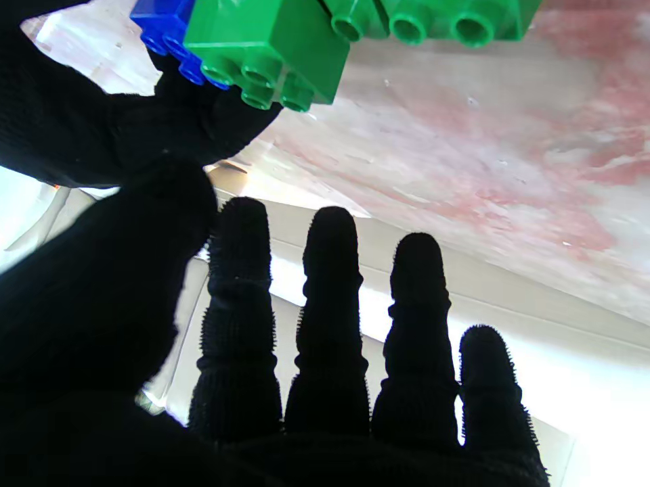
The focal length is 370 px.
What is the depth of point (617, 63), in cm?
10.1
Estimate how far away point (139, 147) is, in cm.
14.1
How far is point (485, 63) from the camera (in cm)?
12.5
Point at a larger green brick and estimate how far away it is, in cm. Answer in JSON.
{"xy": [270, 49], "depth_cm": 8.4}
